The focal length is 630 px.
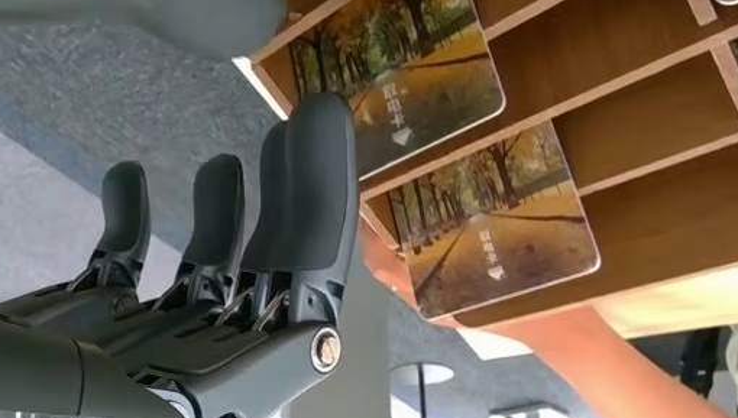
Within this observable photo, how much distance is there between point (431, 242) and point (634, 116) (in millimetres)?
56

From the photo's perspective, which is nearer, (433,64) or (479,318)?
(433,64)

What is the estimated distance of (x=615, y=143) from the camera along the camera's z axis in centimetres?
15.2

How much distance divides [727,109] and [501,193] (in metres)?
0.049

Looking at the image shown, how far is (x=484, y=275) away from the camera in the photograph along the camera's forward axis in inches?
6.24

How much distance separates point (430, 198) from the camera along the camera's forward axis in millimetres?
169

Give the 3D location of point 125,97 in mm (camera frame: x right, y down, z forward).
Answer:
(-414, -190, 1016)

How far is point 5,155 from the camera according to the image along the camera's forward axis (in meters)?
1.082

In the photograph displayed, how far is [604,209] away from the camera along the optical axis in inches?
6.77

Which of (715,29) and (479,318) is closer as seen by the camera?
(715,29)

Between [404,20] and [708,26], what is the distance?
5.8 centimetres

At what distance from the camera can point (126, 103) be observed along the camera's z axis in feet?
3.362

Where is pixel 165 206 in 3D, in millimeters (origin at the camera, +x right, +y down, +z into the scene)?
(-428, -6, 1271)

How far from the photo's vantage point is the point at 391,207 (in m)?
0.175

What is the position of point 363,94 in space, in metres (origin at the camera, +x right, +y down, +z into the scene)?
(-0.002, -0.026, 0.144)

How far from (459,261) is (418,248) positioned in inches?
0.47

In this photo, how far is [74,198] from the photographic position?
47.33 inches

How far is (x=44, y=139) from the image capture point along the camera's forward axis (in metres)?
1.070

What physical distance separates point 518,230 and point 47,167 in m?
1.167

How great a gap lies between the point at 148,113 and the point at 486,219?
99.8 centimetres
